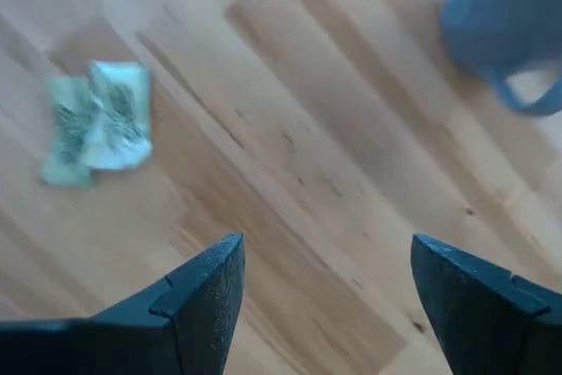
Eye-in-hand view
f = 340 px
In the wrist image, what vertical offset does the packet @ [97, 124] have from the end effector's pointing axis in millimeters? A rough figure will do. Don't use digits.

Up by twenty-three millimetres

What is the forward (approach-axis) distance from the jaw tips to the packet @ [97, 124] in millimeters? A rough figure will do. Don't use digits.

Ninety-five millimetres

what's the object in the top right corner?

It's a mug, partly cut off by the edge of the picture.

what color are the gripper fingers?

The gripper fingers are black.

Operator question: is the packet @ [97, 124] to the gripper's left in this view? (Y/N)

Y

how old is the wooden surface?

Can't tell its age from a photo.

